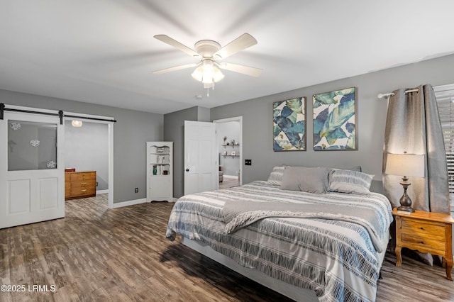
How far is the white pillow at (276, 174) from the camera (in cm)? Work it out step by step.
Endpoints: (278, 166), (273, 185)
Real span ≈ 32.6 cm
Apparent span = √((278 − 273)² + (185 − 166)²) = 20 px
Focal length ≈ 220 px
Depth = focal length × real span / apparent span = 220 × 32.6 / 20 = 358.6 cm
